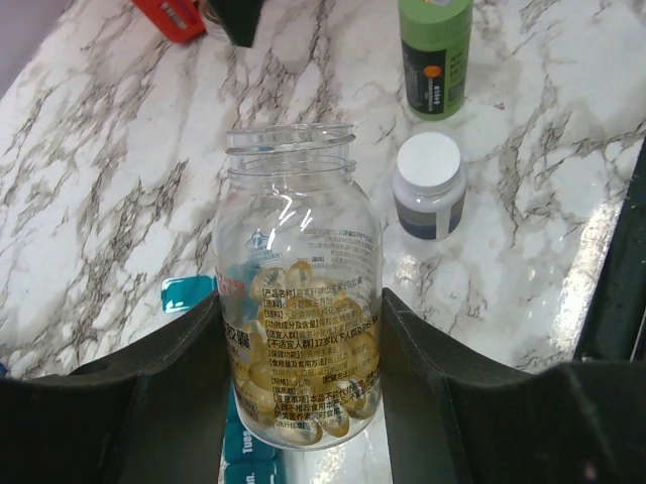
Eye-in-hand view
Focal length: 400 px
Q1. What's the z-distance of the spot at pixel 584,35 from the camera?
Options: 12.8 centimetres | 33.8 centimetres | 20.8 centimetres | 7.9 centimetres
A1. 33.8 centimetres

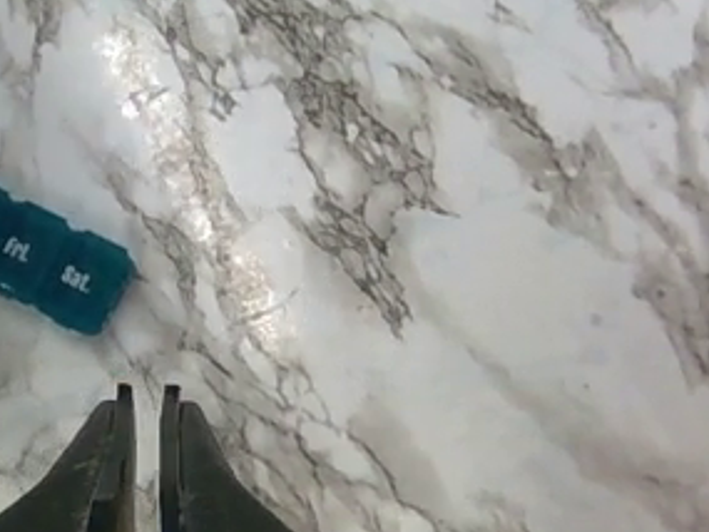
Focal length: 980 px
Q2. What's the z-distance of the spot at pixel 401,500 from the camera?
Options: 98.9 centimetres | 63.6 centimetres | 41.0 centimetres | 26.4 centimetres
A2. 41.0 centimetres

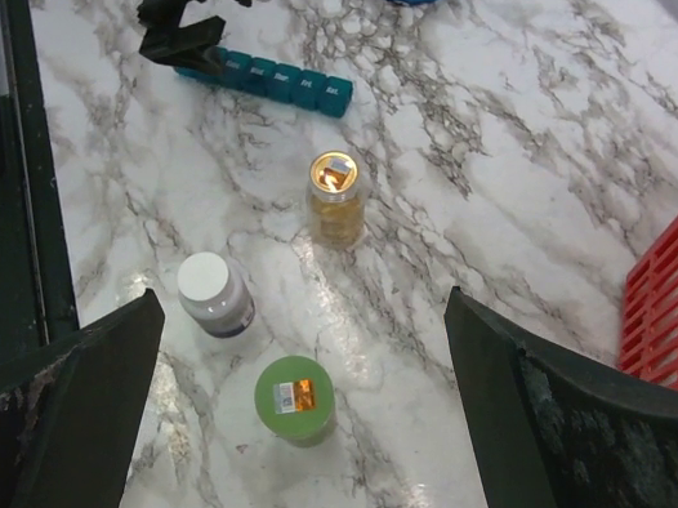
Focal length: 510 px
Q3. What's the z-distance of the spot at pixel 257,497 from the camera?
Options: 38.5 centimetres | 73.7 centimetres | 141.1 centimetres | 20.1 centimetres
A3. 38.5 centimetres

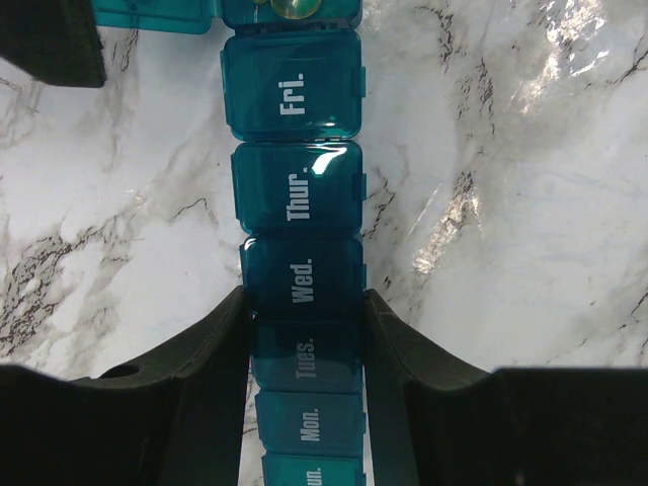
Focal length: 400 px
Q4. What's the z-distance of the spot at pixel 101,311 from the camera?
Options: 2.5 centimetres | 8.8 centimetres | 4.7 centimetres | 16.5 centimetres
A4. 16.5 centimetres

